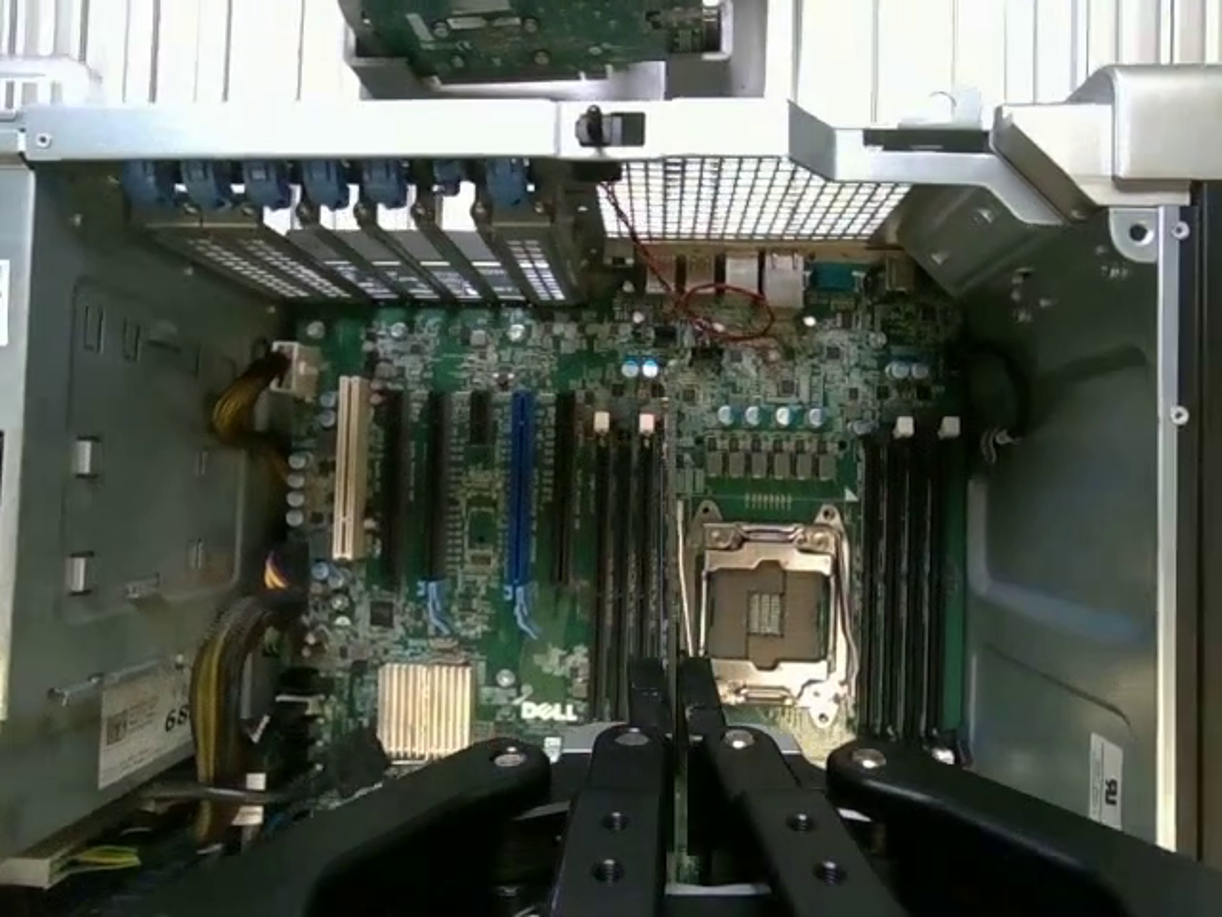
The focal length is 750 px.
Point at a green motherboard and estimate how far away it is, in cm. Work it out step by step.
Position in the image: (545, 457)
Opposite edges: (297, 541), (884, 487)
Size in the image = sqrt((884 - 297)**2 + (541 - 487)**2) = 589 px
Real size ~ 27.9 cm
Distance from the camera = focal length * real size / size in the image = 750 * 27.9 / 589 = 35.5 cm
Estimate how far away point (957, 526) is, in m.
0.345
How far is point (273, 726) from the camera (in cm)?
34.6
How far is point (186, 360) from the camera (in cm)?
29.7
